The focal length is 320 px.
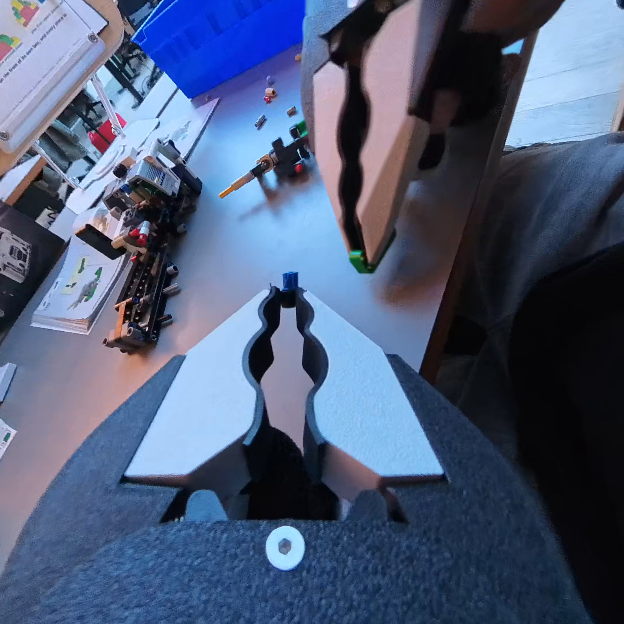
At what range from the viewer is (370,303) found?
0.180 metres

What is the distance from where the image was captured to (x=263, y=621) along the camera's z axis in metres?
0.040

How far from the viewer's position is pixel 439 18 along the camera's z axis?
12.2 cm

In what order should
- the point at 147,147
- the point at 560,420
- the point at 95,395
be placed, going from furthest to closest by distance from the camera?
1. the point at 147,147
2. the point at 95,395
3. the point at 560,420

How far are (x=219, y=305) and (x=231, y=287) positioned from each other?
0.017 meters

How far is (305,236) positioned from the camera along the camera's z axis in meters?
0.234

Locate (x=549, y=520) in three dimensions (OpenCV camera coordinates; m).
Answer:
(0.129, 0.115, 0.179)

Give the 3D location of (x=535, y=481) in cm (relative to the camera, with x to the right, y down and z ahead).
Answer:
(13.1, 10.1, 19.2)

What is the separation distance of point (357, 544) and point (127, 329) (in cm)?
24.8

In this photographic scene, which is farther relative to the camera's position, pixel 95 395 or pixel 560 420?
pixel 95 395

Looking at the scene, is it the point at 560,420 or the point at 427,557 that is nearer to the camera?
the point at 427,557

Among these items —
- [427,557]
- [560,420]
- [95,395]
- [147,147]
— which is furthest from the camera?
[147,147]

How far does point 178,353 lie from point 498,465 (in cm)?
22.1

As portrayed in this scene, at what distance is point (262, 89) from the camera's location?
1.347 feet

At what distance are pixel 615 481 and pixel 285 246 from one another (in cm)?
21.7

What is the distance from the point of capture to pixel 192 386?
0.082 m

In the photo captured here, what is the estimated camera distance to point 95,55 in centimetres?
46.3

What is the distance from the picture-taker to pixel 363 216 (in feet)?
0.519

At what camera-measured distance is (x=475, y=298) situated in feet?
1.070

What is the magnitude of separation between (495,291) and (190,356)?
306mm

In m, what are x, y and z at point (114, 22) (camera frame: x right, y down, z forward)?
(-0.300, -0.432, 0.478)

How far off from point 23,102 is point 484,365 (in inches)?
25.95
